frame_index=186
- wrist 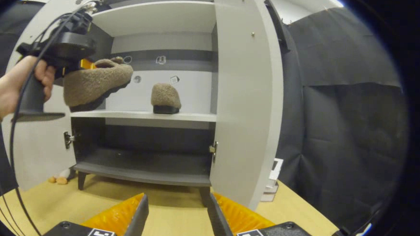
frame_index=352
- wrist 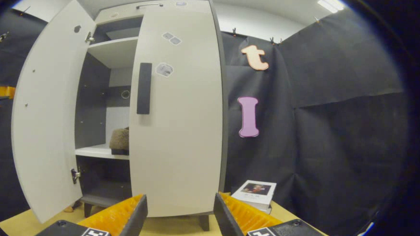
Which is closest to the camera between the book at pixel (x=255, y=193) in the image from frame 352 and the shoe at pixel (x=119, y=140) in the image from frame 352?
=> shoe
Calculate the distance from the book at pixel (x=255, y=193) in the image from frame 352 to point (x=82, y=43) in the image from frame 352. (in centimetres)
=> 98
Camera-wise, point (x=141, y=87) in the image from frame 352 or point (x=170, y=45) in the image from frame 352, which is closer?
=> point (x=141, y=87) in the image from frame 352
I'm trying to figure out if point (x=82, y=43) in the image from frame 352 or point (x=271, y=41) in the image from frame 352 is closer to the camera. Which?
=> point (x=82, y=43) in the image from frame 352
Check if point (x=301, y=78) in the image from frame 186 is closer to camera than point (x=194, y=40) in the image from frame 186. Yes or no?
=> No.
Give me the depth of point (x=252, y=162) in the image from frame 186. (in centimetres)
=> 18
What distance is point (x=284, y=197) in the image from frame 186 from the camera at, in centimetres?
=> 48
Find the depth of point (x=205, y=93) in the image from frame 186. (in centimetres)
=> 66
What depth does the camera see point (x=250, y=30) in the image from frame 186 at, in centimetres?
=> 18
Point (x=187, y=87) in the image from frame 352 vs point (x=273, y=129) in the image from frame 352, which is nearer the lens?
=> point (x=187, y=87) in the image from frame 352
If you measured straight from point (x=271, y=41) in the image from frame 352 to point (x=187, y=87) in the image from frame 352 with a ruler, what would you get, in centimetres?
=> 123
